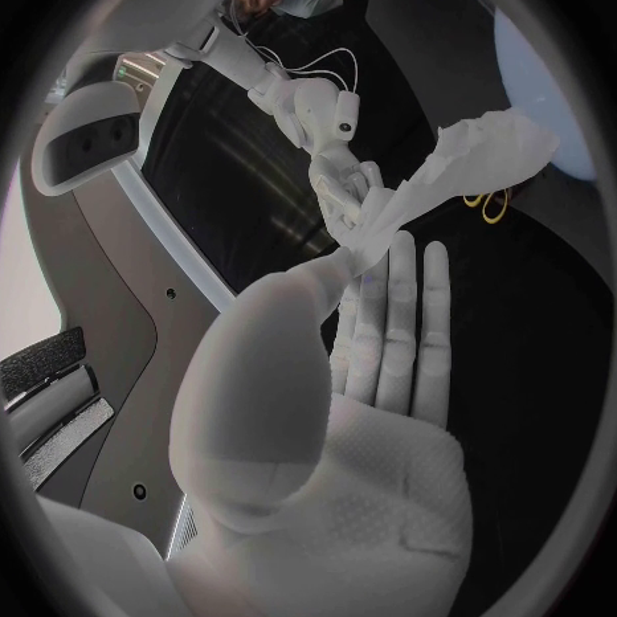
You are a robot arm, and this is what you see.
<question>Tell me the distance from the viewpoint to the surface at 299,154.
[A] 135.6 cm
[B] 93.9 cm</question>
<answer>B</answer>
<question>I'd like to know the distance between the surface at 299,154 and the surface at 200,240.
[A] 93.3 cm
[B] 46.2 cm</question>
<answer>A</answer>
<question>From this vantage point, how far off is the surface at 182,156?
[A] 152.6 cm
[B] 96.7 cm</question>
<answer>B</answer>
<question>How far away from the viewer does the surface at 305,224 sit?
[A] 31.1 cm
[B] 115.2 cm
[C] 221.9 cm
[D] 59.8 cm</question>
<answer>B</answer>
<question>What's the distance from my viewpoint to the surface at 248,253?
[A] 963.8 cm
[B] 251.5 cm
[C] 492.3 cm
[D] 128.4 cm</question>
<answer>D</answer>
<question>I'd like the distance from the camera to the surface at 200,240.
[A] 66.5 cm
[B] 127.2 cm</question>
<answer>B</answer>
